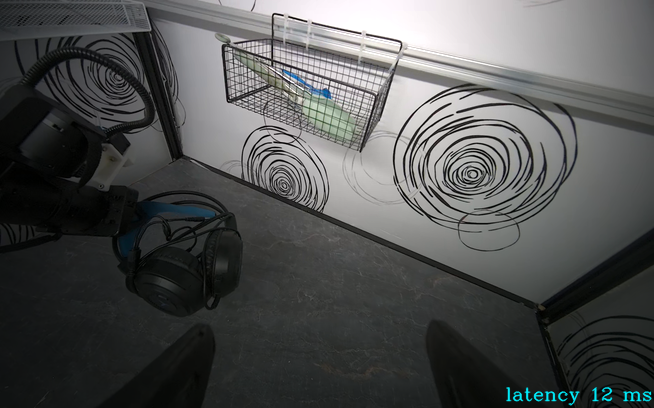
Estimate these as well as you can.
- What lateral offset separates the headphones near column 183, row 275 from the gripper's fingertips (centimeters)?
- left: 18 cm
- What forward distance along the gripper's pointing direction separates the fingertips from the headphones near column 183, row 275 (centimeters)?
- 17 cm
